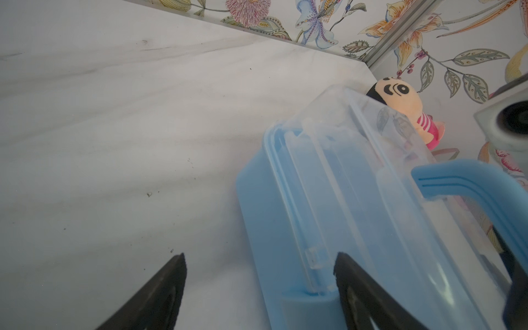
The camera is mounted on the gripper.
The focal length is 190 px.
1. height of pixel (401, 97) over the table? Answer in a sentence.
Its height is 7.7 centimeters.
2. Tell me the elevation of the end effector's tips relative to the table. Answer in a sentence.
I'd estimate 9.3 centimeters.
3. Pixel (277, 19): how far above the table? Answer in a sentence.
It's 1.6 centimeters up.
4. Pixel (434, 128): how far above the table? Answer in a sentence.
It's 6.4 centimeters up.
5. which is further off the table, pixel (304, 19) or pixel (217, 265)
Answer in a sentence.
It's pixel (304, 19).
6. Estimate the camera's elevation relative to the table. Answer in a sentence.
The camera is at 19.1 centimeters.
